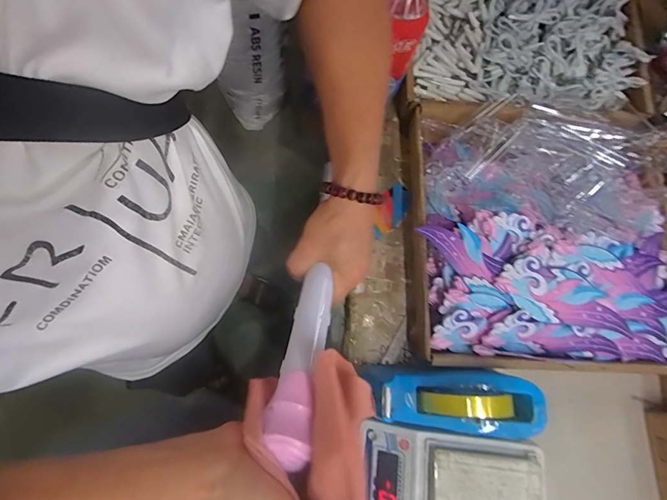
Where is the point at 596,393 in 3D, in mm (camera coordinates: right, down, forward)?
(368, 203, 575)

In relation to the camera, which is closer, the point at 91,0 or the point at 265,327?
the point at 91,0

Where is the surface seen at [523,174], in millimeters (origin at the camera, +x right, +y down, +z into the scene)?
(268, -107, 568)

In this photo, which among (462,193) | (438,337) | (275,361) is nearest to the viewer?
(438,337)

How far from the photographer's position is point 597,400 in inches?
22.68

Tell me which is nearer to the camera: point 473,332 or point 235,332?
point 473,332

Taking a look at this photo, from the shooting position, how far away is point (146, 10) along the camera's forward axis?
7.48 inches

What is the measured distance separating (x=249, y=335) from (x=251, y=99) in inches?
31.63

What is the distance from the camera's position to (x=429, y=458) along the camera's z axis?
0.460 m

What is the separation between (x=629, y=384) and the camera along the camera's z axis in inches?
22.91

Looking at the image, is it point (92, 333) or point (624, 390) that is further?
point (624, 390)

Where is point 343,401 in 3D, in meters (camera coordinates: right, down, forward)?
(0.005, 0.103, 0.257)

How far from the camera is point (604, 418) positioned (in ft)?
1.892

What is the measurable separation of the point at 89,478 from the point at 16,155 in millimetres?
217

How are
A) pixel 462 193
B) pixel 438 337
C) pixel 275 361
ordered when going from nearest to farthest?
pixel 438 337 → pixel 462 193 → pixel 275 361

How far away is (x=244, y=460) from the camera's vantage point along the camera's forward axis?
0.839ft

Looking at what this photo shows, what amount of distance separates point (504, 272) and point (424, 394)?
0.192 meters

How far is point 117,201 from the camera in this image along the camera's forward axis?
0.760 ft

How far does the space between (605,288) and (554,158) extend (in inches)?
7.35

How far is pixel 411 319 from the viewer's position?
1.833ft

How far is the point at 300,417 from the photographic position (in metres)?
0.275

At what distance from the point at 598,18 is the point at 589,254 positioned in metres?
0.387

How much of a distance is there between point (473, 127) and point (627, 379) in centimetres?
42.0
